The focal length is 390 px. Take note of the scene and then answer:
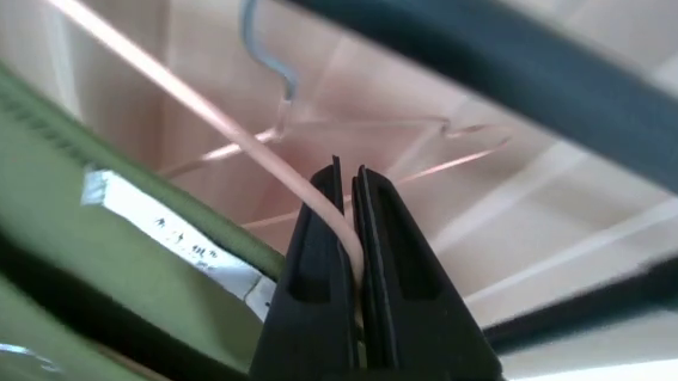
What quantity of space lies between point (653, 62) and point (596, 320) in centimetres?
24.0

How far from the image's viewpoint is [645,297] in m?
0.18

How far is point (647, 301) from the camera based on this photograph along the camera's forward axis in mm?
183

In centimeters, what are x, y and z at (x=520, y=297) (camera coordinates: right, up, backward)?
(35.3, -20.9, -76.0)

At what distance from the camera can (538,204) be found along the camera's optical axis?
20.63 inches

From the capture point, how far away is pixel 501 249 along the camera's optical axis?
631 mm

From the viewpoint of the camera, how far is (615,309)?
7.70 inches

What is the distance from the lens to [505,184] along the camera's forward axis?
503 millimetres

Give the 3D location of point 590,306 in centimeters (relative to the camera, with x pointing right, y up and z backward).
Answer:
(13.2, -6.1, -20.7)

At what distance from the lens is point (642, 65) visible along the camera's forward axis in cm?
32.6

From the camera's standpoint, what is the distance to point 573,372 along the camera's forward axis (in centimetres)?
90.1

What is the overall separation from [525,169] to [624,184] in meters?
0.11

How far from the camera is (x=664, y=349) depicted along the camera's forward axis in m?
0.73

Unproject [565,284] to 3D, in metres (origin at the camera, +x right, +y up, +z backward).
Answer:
(0.398, -0.167, -0.693)
